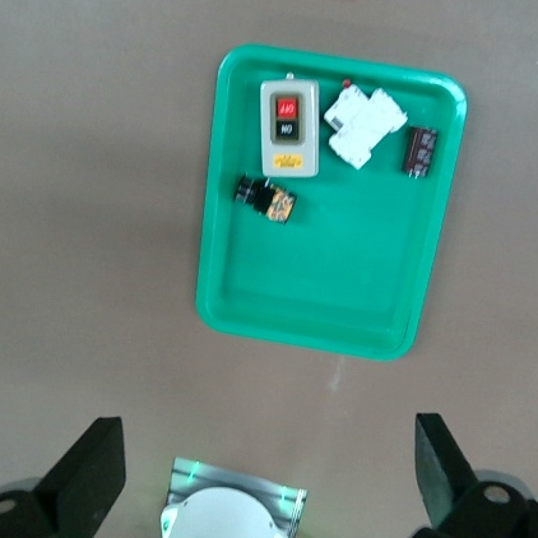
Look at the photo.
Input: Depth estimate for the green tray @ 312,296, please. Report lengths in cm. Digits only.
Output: 61.1
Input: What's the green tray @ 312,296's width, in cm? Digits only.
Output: 26.7
